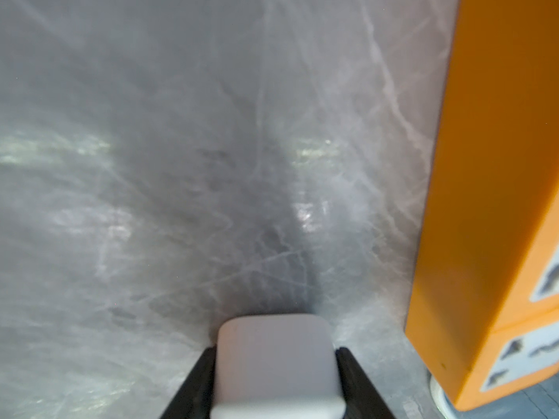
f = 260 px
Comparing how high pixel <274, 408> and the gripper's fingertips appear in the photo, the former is lower.
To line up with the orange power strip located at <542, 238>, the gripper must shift right.
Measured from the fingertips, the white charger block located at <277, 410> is 2.3 cm away.
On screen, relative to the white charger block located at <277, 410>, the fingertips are higher.
